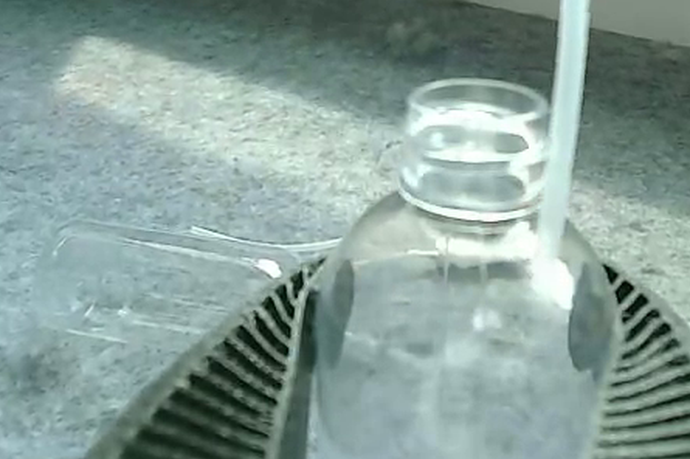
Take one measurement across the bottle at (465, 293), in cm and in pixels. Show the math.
True size ~ 4.4 cm
Edges: (318, 293), (611, 293)
Size in pixels = 611 - 318 = 293 px
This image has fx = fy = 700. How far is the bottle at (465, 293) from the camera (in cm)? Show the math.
Distance = focal length * true size / size in pixels = 700 * 4.4 / 293 = 10.5 cm
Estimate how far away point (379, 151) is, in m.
0.365
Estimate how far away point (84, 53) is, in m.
0.456
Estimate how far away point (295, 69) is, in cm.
43.8
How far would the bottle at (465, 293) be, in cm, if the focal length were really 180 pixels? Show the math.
Distance = focal length * true size / size in pixels = 180 * 4.4 / 293 = 2.7 cm
